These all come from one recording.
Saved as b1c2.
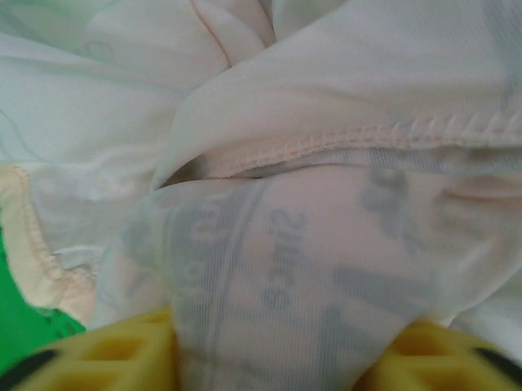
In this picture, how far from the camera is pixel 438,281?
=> The camera is 3 inches from pixel 438,281.
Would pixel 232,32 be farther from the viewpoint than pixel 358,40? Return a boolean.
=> True
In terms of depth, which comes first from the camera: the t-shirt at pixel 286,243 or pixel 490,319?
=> The t-shirt at pixel 286,243, by the look of it.
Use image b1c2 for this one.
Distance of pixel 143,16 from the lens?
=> The depth is 6 inches.
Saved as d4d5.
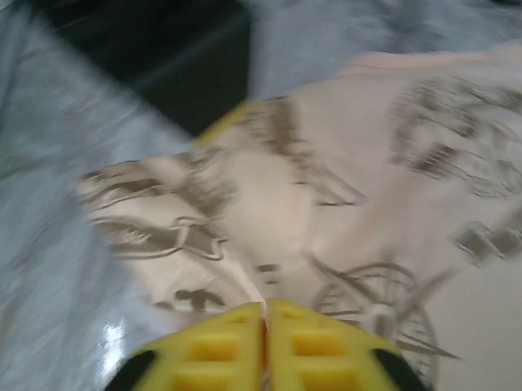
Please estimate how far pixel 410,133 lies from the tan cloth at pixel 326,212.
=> Somewhere around 4 inches.
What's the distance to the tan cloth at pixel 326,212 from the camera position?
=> Estimated at 8 inches.
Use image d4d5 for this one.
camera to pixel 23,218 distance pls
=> Roughly 8 inches from the viewpoint.
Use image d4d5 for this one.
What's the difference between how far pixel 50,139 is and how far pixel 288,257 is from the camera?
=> Depth difference is 2 inches.
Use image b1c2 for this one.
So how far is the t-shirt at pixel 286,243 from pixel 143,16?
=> Roughly 6 inches in a straight line.
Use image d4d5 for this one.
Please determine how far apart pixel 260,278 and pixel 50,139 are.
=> Around 7 inches.
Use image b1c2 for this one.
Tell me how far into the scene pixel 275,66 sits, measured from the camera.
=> The camera is 3 inches from pixel 275,66.
